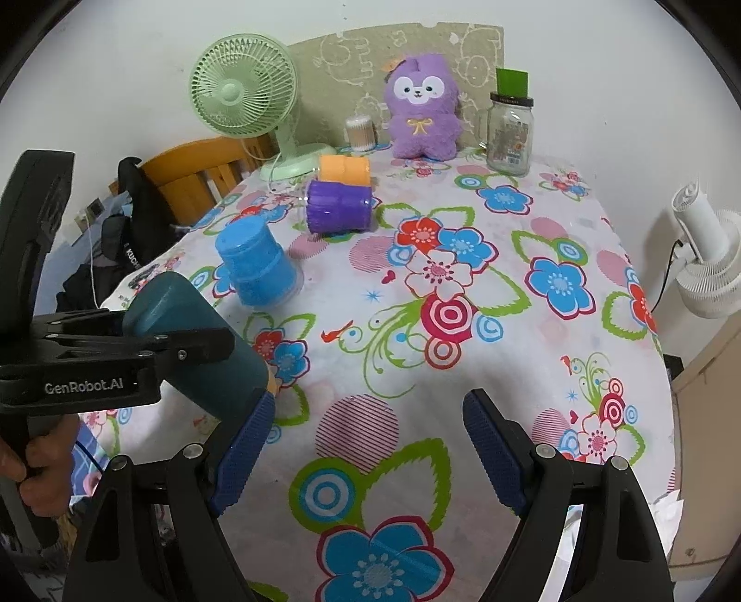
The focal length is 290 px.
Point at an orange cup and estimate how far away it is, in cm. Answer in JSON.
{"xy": [335, 168], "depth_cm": 35.3}
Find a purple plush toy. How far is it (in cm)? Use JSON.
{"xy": [420, 95], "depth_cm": 37.7}
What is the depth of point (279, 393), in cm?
21.5
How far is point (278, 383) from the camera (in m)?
0.221
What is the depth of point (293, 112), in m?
0.477
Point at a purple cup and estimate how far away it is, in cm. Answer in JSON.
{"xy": [338, 208], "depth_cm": 29.4}
